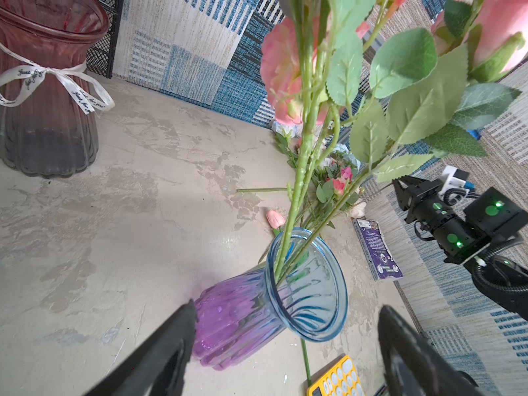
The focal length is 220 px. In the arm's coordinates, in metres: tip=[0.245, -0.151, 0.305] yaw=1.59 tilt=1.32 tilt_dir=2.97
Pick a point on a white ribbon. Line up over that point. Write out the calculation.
White ribbon: at (32, 73)
Going straight down, the gripper lands at: (139, 394)
Gap right in the picture: about -0.214 m
Gap up in the picture: about 0.200 m
Picture right, in the arm's axes = (cos(yaw), sin(yaw)) = (cos(1.59), sin(1.59)) = (-0.019, 1.000)
Picture up, in the arm's axes = (-sin(yaw), cos(yaw)) = (-1.000, -0.019)
Move = gap right * picture right + gap up * picture up = -0.214 * (-0.019, 1.000) + 0.200 * (-1.000, -0.019) = (-0.196, -0.218) m
Target = tip + move = (0.245, -0.151) + (-0.196, -0.218) = (0.049, -0.369) m
Distance to move = sqrt((-0.196)^2 + (-0.218)^2) = 0.293 m
Lined up before moving (within 0.02 m)? 0.293 >= 0.02, so no
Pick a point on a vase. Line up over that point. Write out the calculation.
Vase: at (246, 308)
Going straight down, the gripper lands at: (139, 394)
Gap right in the picture: about 0.051 m
Gap up in the picture: about 0.056 m
Picture right, in the arm's axes = (cos(yaw), sin(yaw)) = (cos(1.59), sin(1.59)) = (-0.019, 1.000)
Picture up, in the arm's axes = (-sin(yaw), cos(yaw)) = (-1.000, -0.019)
Move = gap right * picture right + gap up * picture up = 0.051 * (-0.019, 1.000) + 0.056 * (-1.000, -0.019) = (-0.057, 0.050) m
Target = tip + move = (0.245, -0.151) + (-0.057, 0.050) = (0.188, -0.101) m
Distance to move = sqrt((-0.057)^2 + 0.050^2) = 0.076 m
Lined up before moving (within 0.02 m)? 0.076 >= 0.02, so no
